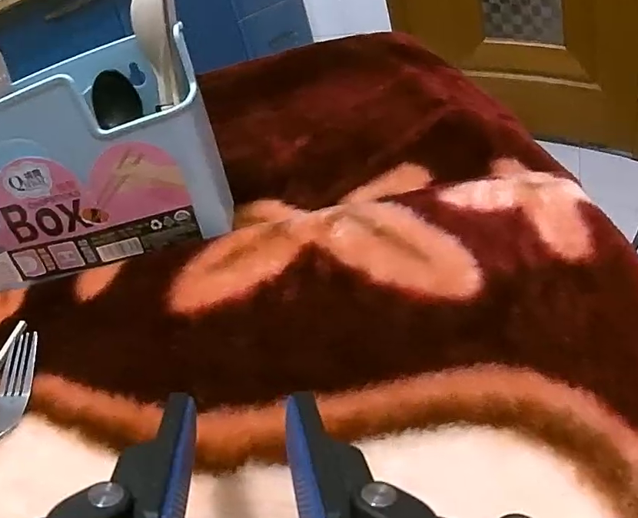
Q1. Which is the more faraway one, pixel <510, 428> or pixel <387, 160>?
A1. Pixel <387, 160>.

Q2. 50 cm: is pixel <141, 209> farther than that from the camera?
A2. No.

Q3. Looking at this photo, is pixel <455, 426> or pixel <94, 64> farther from where the picture was taken?
A3. Pixel <94, 64>.

Q4. Find the distance between pixel <441, 226> and the camera. Report lengths in centimeters.
A4. 21.2 cm.

